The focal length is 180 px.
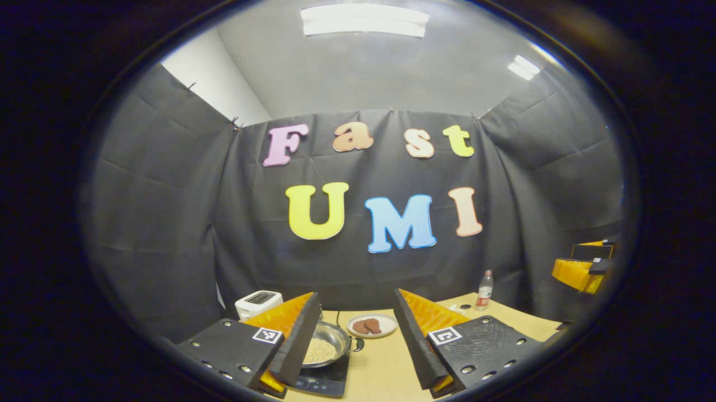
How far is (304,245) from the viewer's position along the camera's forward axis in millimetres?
896

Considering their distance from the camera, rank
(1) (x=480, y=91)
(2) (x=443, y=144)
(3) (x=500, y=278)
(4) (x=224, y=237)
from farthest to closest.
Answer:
(1) (x=480, y=91) → (2) (x=443, y=144) → (4) (x=224, y=237) → (3) (x=500, y=278)

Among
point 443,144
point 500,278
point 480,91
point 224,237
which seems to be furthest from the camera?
point 480,91

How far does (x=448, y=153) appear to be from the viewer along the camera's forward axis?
1065 millimetres

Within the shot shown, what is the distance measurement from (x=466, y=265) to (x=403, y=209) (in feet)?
1.814

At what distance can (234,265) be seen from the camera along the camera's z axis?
81.8cm

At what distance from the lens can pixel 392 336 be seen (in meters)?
0.510

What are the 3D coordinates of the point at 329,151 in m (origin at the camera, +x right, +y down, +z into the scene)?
(-0.177, -0.371, 1.057)

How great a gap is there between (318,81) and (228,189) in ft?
6.997

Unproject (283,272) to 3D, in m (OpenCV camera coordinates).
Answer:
(-0.404, 0.424, 0.854)

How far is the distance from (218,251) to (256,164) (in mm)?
684

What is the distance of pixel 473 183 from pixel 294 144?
122.2 centimetres

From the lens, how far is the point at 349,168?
3.342 feet

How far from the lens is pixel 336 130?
1116 mm

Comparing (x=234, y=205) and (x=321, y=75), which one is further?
(x=321, y=75)

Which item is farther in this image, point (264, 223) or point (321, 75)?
point (321, 75)

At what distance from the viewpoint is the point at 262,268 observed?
0.849 meters

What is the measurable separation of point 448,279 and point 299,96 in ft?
10.028

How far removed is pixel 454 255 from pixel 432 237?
0.631ft

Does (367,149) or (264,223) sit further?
(367,149)

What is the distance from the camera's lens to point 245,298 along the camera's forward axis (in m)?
0.522

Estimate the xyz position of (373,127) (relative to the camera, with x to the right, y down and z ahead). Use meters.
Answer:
(0.112, -0.607, 1.130)

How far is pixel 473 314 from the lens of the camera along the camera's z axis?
536 mm
